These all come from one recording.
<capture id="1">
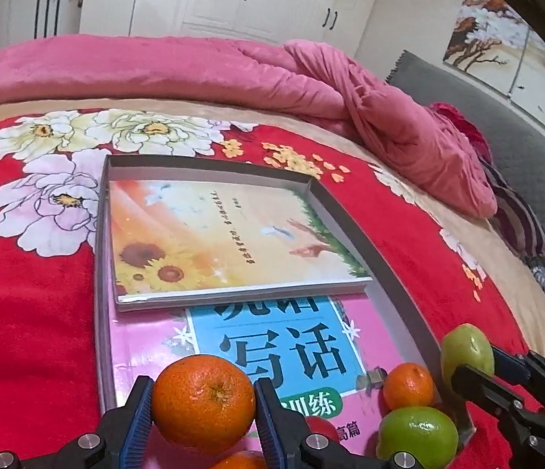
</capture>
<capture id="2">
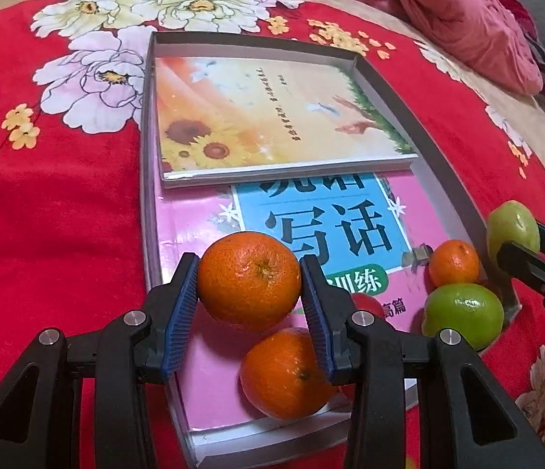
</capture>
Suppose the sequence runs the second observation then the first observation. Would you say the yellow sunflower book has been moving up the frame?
no
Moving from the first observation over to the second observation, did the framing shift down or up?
down
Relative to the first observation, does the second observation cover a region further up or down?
down
